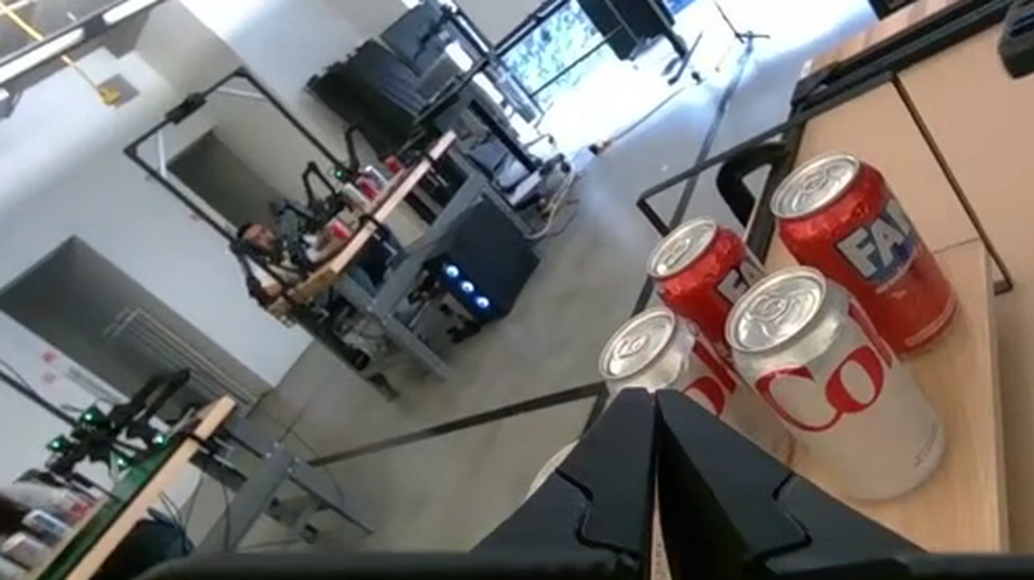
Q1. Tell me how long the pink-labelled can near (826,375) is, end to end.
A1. 12.9 cm

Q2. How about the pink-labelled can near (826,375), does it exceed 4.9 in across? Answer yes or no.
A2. No

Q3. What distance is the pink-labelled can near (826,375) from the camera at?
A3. 30.8 cm

